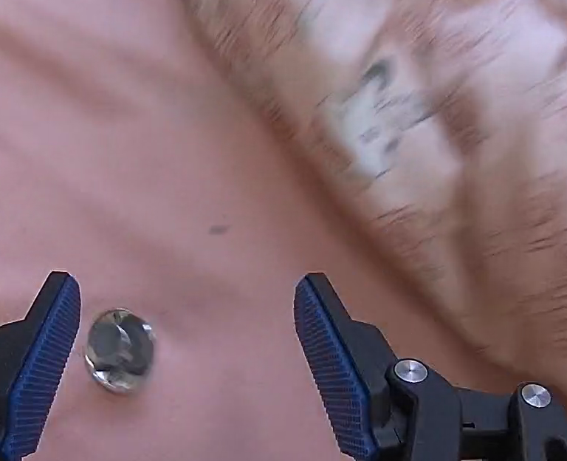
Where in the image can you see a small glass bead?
[119,349]

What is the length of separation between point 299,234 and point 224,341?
66mm

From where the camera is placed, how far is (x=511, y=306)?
7.51 inches

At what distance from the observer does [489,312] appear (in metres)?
0.203

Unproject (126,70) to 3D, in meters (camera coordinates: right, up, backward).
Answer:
(-0.088, 0.091, -0.236)

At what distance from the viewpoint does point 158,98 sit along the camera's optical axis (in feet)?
0.775

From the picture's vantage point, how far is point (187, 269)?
21.3cm

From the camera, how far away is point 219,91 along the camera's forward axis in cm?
24.8

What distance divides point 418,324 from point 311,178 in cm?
9.9

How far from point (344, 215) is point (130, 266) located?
114 mm

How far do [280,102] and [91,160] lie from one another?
0.341 feet

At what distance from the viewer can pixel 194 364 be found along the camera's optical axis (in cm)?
20.2

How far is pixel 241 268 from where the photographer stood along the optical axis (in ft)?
0.724

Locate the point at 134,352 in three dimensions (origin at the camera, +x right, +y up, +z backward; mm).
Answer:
(-65, -57, -194)

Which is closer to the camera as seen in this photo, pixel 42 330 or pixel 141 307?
pixel 42 330

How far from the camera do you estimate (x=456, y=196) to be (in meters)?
0.200

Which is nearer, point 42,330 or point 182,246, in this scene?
point 42,330
